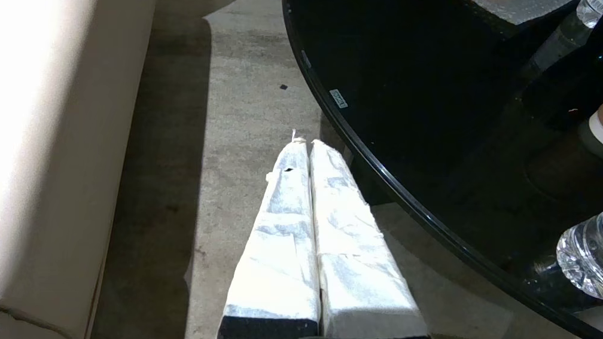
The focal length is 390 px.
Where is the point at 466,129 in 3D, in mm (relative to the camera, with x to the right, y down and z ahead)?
(174, -43, 427)

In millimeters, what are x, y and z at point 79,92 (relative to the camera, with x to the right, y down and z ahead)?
(-245, -84, 406)

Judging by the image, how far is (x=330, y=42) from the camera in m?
0.461

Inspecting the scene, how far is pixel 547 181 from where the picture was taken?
41.0 centimetres

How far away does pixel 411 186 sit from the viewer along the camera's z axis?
0.371 m

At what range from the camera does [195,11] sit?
3.576 feet

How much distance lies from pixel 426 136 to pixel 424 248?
478 mm

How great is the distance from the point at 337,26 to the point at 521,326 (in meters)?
0.681

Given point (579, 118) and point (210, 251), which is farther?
point (210, 251)

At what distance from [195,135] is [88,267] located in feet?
1.492

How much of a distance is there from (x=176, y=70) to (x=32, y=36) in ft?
1.923

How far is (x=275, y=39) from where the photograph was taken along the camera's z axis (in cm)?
108.5

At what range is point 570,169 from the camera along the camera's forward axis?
0.425 meters

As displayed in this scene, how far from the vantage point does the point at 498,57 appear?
0.505 m

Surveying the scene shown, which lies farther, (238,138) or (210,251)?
(238,138)

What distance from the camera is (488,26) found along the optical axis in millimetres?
538

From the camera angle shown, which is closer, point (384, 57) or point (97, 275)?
point (384, 57)
